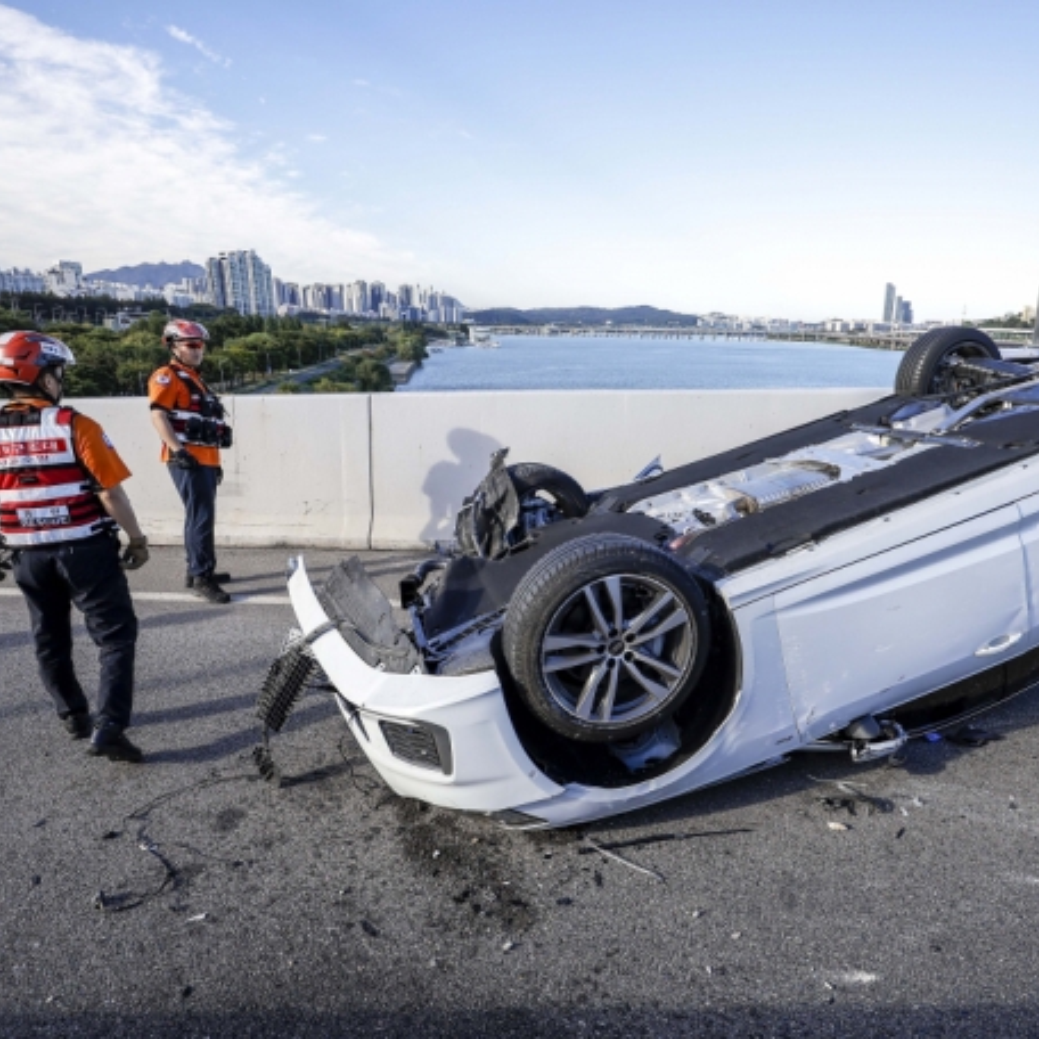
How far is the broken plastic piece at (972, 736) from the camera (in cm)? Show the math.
Opposite edges: (943, 732), (1000, 740)
Actual size ≈ 24.2 cm
Size in pixels = √((1000 − 943)² + (740 − 732)²) = 58 px
Focal length ≈ 830 px
Distance = focal length × actual size / size in pixels = 830 × 24.2 / 58 = 346.3 cm
